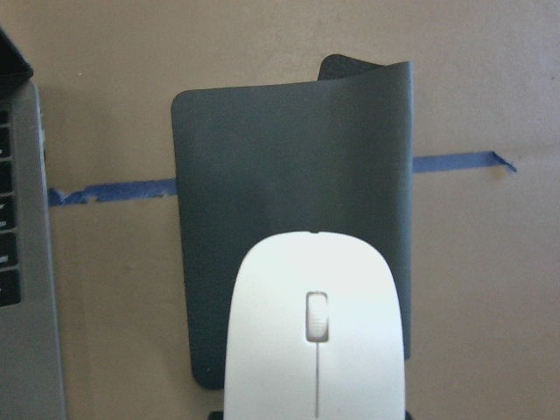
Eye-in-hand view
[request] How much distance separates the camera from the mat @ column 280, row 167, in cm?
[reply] Maybe 23.6 centimetres.
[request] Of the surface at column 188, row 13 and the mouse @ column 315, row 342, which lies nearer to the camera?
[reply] The mouse @ column 315, row 342 is closer to the camera.
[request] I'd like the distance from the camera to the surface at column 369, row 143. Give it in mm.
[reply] About 243 millimetres from the camera.
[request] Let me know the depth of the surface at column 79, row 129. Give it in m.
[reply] That's 0.226 metres.
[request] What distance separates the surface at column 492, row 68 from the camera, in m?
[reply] Maybe 0.269 metres.
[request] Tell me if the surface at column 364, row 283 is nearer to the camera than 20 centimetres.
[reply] yes
